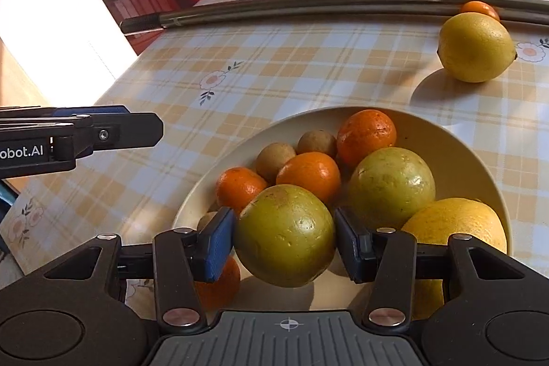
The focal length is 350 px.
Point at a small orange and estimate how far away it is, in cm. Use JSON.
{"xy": [315, 172], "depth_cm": 20.0}
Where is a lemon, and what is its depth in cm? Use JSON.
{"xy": [476, 47], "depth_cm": 21.9}
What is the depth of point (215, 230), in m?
0.111
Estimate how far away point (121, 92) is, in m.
0.437
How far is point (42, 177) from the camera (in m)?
0.366
